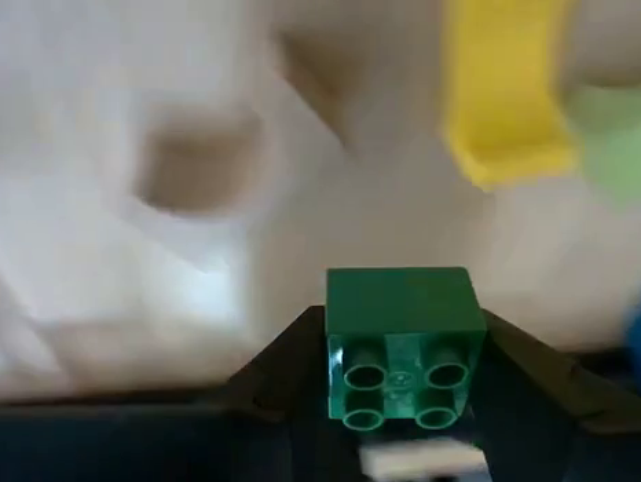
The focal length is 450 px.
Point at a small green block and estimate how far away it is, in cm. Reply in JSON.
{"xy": [405, 325], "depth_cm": 8.1}
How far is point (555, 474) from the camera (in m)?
0.06
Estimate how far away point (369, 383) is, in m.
0.09
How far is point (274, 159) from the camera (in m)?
0.15
